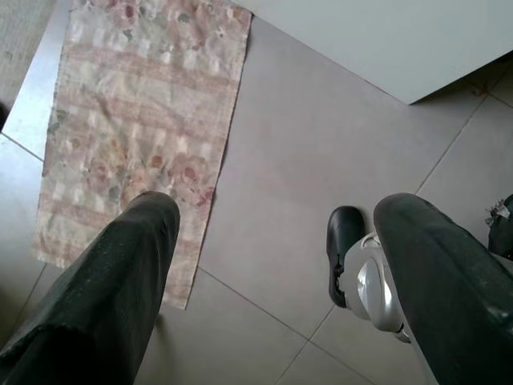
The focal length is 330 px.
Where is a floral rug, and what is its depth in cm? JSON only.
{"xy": [136, 121], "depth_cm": 65.8}
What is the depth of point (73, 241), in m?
0.706
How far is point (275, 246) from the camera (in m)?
0.654
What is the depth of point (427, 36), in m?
0.345
